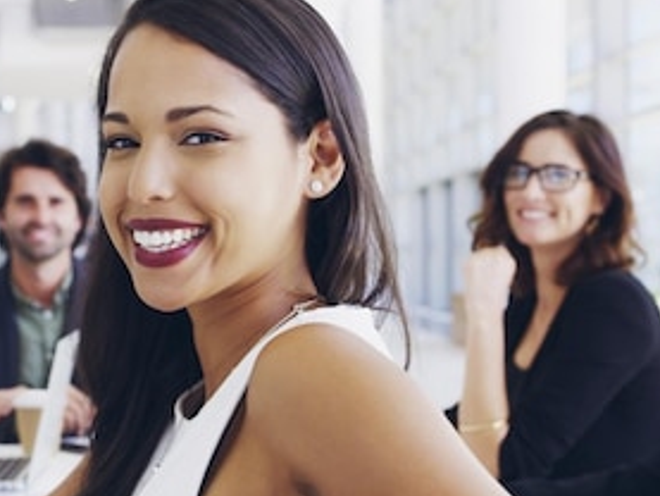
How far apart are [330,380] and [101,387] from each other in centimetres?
50

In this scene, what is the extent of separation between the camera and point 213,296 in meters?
1.21

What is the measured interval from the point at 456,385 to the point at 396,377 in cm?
808

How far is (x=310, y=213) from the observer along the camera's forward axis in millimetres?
1215

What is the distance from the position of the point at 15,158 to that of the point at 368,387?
118 inches

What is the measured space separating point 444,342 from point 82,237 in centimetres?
1005

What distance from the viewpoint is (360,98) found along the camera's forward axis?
3.86ft

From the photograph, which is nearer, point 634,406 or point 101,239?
point 101,239

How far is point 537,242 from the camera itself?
9.61 ft

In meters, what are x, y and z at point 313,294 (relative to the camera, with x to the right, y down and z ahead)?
(-0.02, 0.04, 1.20)

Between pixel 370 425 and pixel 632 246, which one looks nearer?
pixel 370 425

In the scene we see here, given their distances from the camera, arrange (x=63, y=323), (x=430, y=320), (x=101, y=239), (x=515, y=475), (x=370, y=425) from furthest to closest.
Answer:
1. (x=430, y=320)
2. (x=63, y=323)
3. (x=515, y=475)
4. (x=101, y=239)
5. (x=370, y=425)

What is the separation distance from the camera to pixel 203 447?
1.03 metres

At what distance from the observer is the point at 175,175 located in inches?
42.8

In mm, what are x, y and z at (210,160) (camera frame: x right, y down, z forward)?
(-104, -76, 1089)

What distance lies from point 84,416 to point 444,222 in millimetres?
15000

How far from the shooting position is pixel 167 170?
1085mm

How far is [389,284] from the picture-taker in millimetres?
1209

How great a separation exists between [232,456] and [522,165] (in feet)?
6.72

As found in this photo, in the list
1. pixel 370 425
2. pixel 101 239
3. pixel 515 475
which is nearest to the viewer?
pixel 370 425

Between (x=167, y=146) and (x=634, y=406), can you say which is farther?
(x=634, y=406)

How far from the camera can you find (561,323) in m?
2.80

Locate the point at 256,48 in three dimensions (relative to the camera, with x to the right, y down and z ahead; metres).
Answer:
(-0.06, -0.17, 1.09)
